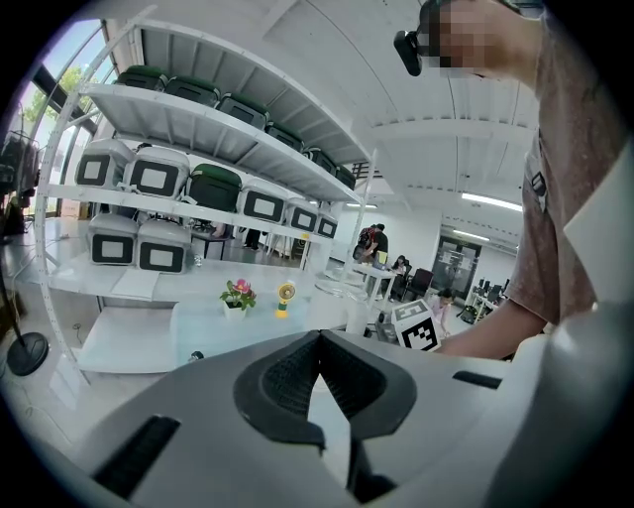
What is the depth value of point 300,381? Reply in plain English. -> Point 300,381 is at a depth of 7.4 centimetres.
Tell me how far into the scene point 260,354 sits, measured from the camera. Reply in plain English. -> The distance from the camera to point 260,354 is 6.8 centimetres.
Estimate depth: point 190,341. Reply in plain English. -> The estimated depth of point 190,341 from the camera is 32.2 centimetres.
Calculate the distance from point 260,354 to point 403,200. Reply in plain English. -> Point 260,354 and point 403,200 sit about 470.9 centimetres from each other.
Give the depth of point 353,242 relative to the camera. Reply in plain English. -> From the lens, point 353,242 is about 136.9 centimetres away.
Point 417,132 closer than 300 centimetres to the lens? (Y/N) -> Y.
